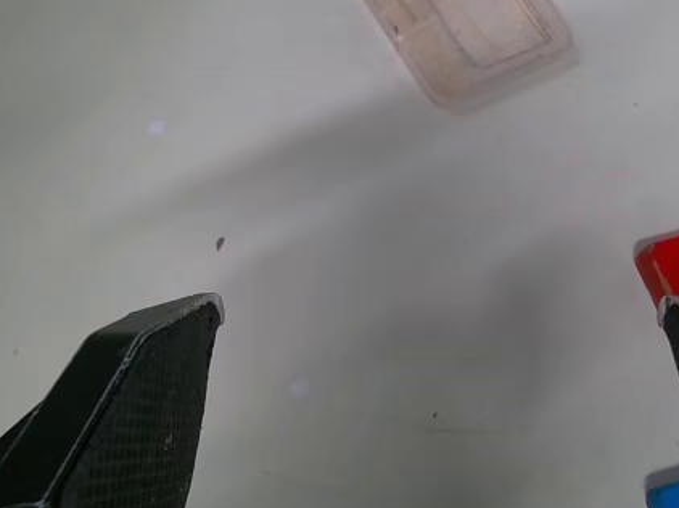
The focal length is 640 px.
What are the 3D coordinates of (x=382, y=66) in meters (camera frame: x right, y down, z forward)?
(0.016, -0.069, 0.234)

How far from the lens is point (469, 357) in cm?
19.5

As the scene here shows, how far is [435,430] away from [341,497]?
1.33 inches

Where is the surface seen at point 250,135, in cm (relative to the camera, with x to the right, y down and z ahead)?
(-3.0, -4.0, 21.9)

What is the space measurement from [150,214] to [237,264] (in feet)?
0.110

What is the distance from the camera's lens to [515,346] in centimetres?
19.7

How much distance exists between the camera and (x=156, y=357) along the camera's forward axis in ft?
0.255

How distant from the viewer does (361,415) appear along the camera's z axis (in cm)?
18.8

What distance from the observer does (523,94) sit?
23.1 cm

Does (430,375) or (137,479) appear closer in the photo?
(137,479)

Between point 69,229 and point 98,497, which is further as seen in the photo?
point 69,229

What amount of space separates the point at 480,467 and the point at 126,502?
5.38 inches

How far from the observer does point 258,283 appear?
20.0 cm

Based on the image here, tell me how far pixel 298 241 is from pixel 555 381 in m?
0.093

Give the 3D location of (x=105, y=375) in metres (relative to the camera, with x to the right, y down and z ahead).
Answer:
(-0.025, 0.013, 0.070)

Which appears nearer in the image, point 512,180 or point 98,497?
point 98,497

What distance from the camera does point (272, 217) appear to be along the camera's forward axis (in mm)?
208

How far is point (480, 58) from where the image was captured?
237mm

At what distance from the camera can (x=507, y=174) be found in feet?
0.718

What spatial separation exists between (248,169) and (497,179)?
8.5cm

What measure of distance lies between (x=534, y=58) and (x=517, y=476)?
15.2 cm
